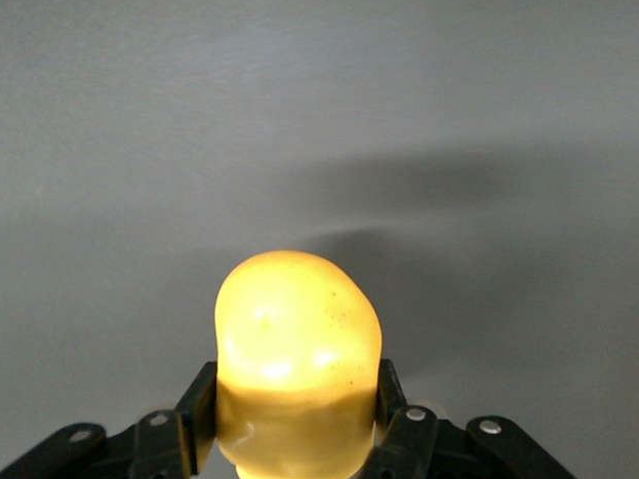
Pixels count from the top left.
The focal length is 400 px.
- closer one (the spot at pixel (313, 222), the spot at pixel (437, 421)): spot at pixel (437, 421)
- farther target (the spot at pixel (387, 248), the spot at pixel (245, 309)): spot at pixel (387, 248)
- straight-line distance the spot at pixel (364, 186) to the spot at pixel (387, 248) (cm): 3.7
